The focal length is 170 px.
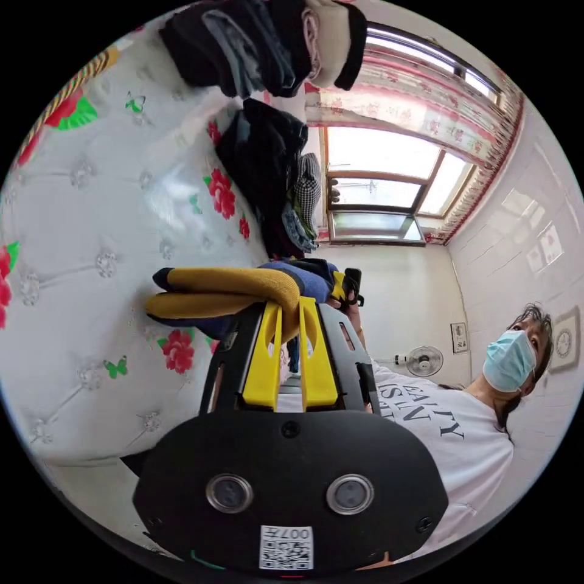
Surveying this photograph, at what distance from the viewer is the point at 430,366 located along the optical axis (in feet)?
4.708

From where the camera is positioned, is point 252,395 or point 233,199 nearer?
point 252,395

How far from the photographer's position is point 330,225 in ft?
6.797

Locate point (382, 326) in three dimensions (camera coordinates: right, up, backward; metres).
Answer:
(1.091, -0.373, -1.948)

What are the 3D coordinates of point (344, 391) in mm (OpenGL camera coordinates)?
(21, -39, -63)

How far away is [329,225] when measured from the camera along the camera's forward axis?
6.797 ft

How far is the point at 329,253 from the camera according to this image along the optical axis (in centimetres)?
231.5

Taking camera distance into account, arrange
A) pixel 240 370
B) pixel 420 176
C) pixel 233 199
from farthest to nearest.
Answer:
pixel 420 176, pixel 233 199, pixel 240 370

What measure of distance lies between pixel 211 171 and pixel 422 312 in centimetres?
243.7

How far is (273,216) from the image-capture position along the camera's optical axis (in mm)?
596

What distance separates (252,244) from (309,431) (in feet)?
2.028

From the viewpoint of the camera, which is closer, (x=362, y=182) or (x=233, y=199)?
(x=233, y=199)

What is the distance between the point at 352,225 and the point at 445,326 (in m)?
1.850

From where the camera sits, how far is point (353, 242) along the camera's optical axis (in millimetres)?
2046

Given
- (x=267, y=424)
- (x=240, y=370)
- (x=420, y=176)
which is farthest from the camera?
(x=420, y=176)

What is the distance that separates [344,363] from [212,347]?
1.131 feet

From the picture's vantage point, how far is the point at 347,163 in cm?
148.7

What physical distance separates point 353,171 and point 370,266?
121.2 cm

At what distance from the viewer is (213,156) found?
1.018ft

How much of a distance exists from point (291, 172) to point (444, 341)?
2.471 m

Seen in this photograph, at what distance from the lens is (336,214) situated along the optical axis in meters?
2.149

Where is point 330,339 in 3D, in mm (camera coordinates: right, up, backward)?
(19, -22, -87)
